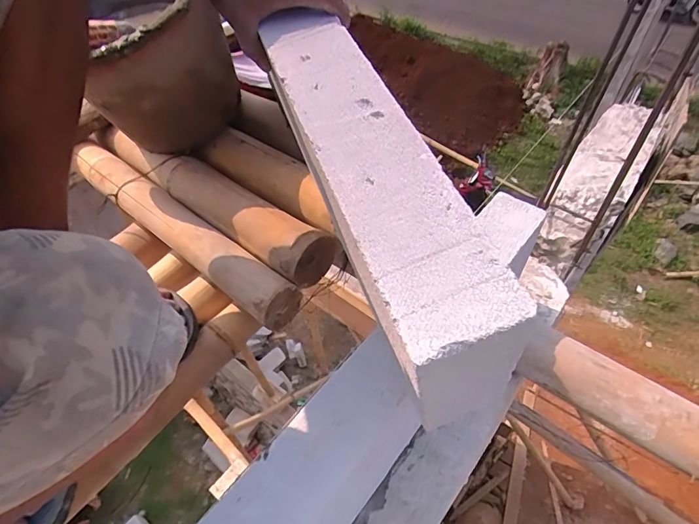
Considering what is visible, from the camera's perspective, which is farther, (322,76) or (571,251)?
(571,251)

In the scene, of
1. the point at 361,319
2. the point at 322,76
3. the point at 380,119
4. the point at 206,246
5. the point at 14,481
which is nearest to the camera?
the point at 14,481

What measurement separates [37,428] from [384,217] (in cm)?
20.9

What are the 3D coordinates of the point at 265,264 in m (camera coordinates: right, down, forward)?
(-0.104, 0.004, 0.540)

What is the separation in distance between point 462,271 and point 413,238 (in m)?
0.038

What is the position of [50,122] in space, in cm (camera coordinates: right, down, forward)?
(-28.6, -13.3, 41.6)

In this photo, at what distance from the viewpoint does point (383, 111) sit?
1.098ft

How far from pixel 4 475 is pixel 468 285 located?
236 millimetres

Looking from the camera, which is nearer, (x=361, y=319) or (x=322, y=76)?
(x=322, y=76)

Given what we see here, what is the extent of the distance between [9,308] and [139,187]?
500 millimetres

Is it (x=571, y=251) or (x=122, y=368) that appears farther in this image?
(x=571, y=251)

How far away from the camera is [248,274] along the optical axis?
514 millimetres

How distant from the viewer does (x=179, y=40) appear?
1.804 feet

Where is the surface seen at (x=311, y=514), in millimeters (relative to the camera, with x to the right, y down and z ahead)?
(-33, 222, 382)

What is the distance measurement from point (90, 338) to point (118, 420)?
0.044m

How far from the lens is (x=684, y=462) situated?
1.681ft

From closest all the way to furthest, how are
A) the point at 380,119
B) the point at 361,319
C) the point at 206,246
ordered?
the point at 380,119 < the point at 206,246 < the point at 361,319

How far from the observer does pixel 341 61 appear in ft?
1.254

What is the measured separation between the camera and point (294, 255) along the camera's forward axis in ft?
1.660

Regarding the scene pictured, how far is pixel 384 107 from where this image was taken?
33.6 centimetres

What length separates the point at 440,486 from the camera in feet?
1.842

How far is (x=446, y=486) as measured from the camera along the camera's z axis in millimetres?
562

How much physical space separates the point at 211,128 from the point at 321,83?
34.3 cm
